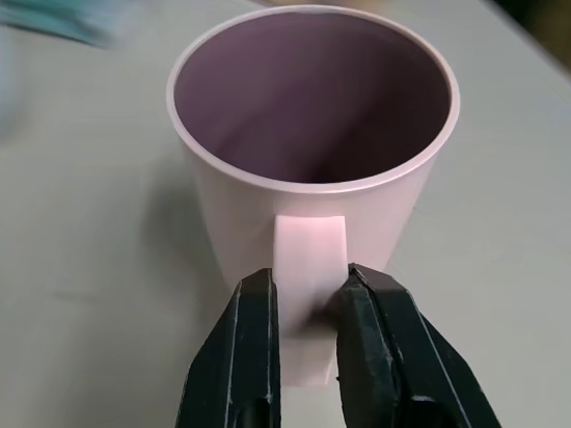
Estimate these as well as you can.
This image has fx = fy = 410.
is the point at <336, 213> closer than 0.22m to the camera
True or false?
true
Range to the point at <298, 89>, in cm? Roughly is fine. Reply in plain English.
The depth of the point at <298, 89> is 15cm.
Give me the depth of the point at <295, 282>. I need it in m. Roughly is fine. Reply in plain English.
The point at <295, 282> sits 0.09m from the camera.
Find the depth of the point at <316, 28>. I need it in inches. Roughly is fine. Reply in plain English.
The point at <316, 28> appears at a camera distance of 5in.
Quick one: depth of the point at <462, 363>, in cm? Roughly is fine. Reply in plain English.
The point at <462, 363> has a depth from the camera of 6cm.
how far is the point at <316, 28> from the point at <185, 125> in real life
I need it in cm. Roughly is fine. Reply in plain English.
A string stretched from the point at <185, 125> to the point at <316, 28> would measure 5cm.
